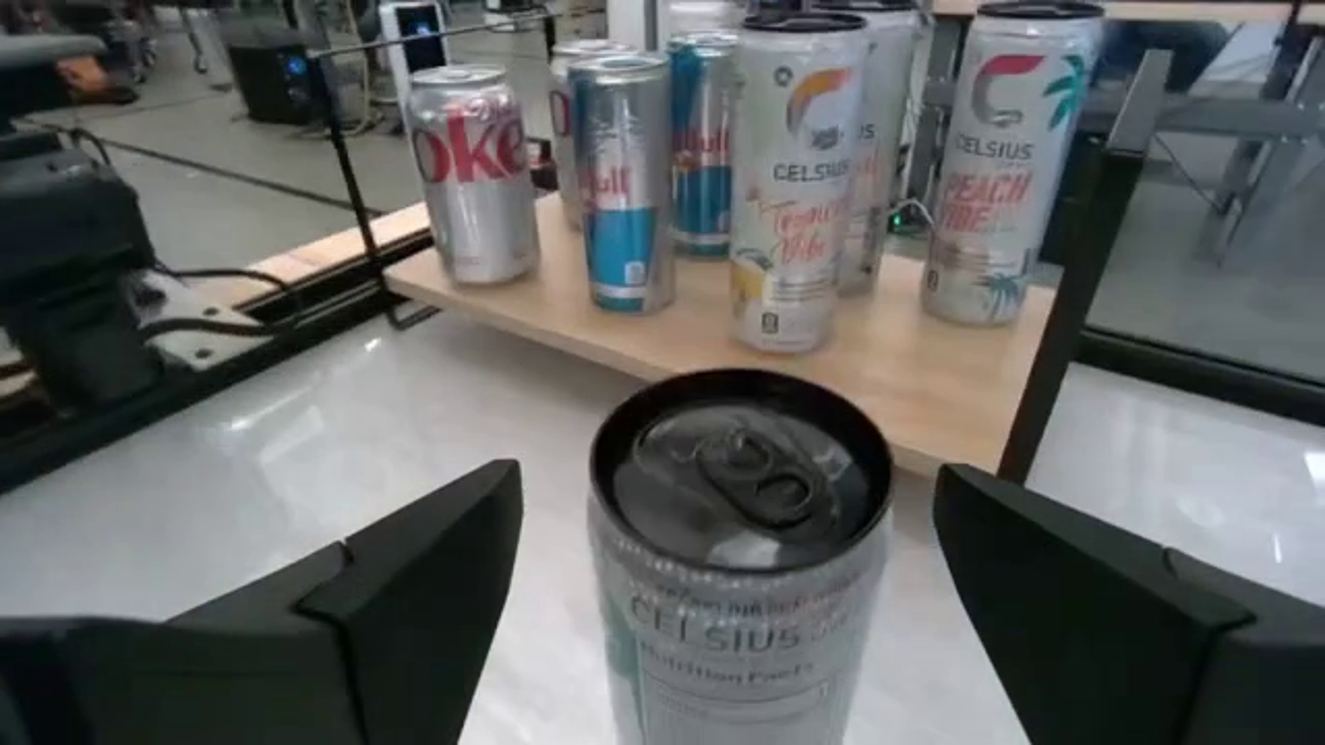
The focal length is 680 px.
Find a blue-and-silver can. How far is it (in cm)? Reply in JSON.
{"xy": [620, 181], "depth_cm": 35.1}
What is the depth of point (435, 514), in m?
0.083
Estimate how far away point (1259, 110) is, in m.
2.538
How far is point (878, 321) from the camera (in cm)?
38.6
